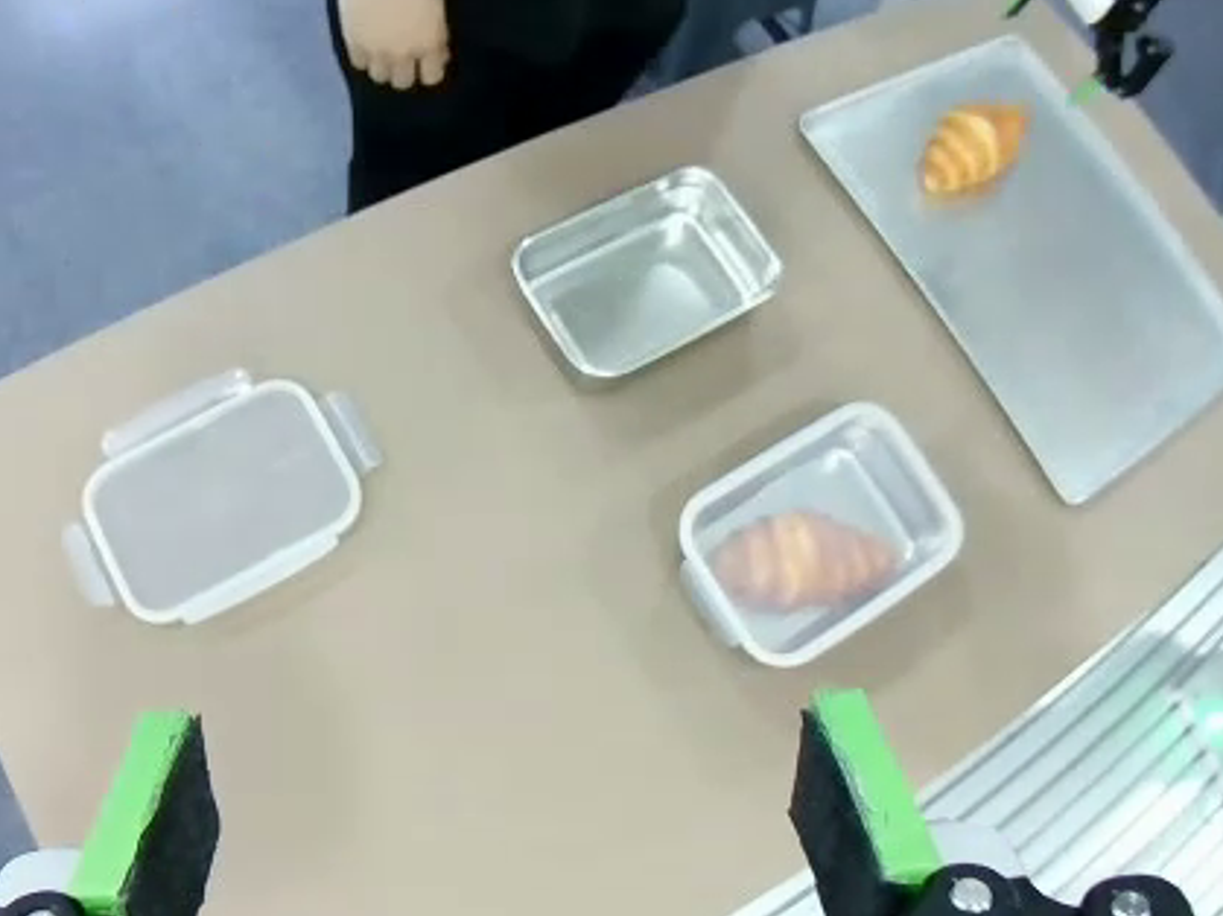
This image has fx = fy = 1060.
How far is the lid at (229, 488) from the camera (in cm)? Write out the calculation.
Actual size: about 21.5 cm
Edges: (94, 556), (357, 424)
Apparent size = sqrt((357 - 94)^2 + (556 - 424)^2) = 294 px
Distance = focal length * actual size / apparent size = 1060 * 21.5 / 294 = 77.5 cm
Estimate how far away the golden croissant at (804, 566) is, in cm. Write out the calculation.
Actual size: about 6.9 cm
Edges: (796, 510), (810, 606)
Apparent size = sqrt((810 - 796)^2 + (606 - 510)^2) = 97 px
Distance = focal length * actual size / apparent size = 1060 * 6.9 / 97 = 75.4 cm
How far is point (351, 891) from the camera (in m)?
0.654
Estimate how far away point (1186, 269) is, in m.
0.862
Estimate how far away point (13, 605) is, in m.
0.707
